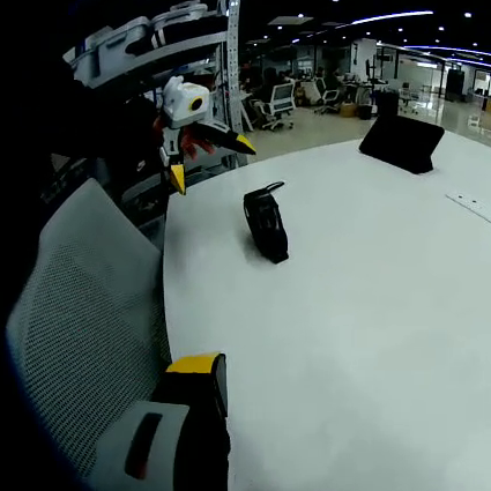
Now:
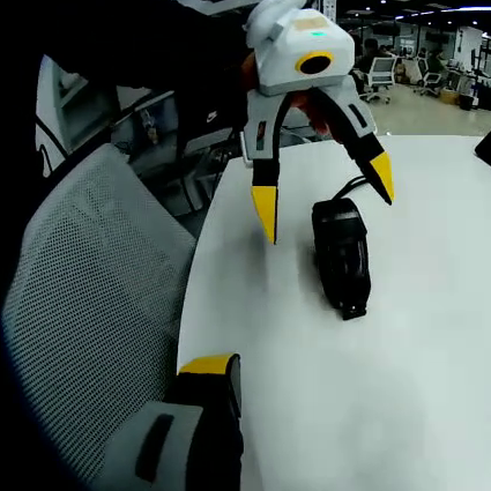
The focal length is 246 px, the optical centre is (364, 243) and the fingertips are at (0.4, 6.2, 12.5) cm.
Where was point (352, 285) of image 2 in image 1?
[276, 237]
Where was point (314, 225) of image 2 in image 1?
[245, 207]
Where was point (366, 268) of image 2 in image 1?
[282, 226]
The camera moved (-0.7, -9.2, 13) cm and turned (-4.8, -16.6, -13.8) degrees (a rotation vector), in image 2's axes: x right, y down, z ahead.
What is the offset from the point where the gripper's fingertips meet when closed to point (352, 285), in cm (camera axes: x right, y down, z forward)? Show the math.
Match in image 1: (276, 237)
Lens distortion: small
Without the rotation = (276, 237) rotated by (4.8, 16.6, 13.8) degrees = (356, 206)
Parallax in y = 206 - 285 = -79 px
Pixels from centre = 206 - 243 = -37 px
Depth = (focal length · move down - pixels from centre · move ahead) / parallax = (246 · (-9.2) - (-37) · 13) / (-79) = (-2263.2 - (-481)) / (-79) = -1782.2 / (-79) = 22.6 cm
Right of the camera = (x - centre x) · depth / focal length = (352 - 364) · 22.6 / 246 = -1.1 cm
Down from the camera = (y - centre y) · depth / focal length = (285 - 243) · 22.6 / 246 = 3.9 cm
Offset = (right, down, depth) - fingertips = (-1.1, 3.9, 22.6) - (0.4, 6.2, 12.5) = (-1.5, -2.3, 10.1) cm
If I closed now, would that point be between the fingertips? no
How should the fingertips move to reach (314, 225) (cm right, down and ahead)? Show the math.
Match in image 1: (245, 207)
Lens distortion: too large to triangulate
Estimated depth ≈ 21.5 cm
Right of the camera = (x - centre x) · depth / focal length = (314 - 364) · 21.5 / 246 = -4.4 cm
Down from the camera = (y - centre y) · depth / focal length = (225 - 243) · 21.5 / 246 = -1.6 cm
Offset = (right, down, depth) - fingertips = (-4.4, -1.6, 21.5) - (0.4, 6.2, 12.5) = (-4.8, -7.8, 9.0) cm
If I closed now, would that point be between the fingertips? no
